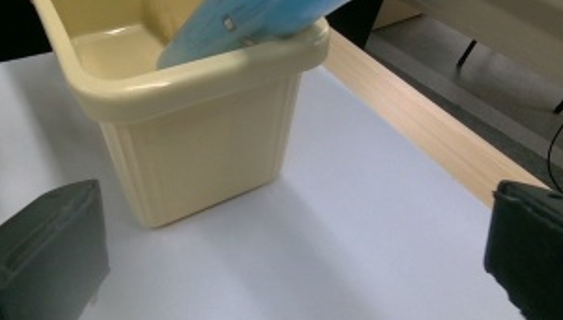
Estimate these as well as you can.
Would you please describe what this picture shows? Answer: A cream-coloured plastic container with a light blue object in it stands on a white surface with a wooden edge, between two dark gripper fingers.
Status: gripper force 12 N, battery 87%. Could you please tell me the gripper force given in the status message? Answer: 12 N
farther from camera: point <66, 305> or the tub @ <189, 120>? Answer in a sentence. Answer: That would be the tub @ <189, 120>.
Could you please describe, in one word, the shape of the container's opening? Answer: Rectangular
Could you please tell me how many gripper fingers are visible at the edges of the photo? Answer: Two gripper fingers
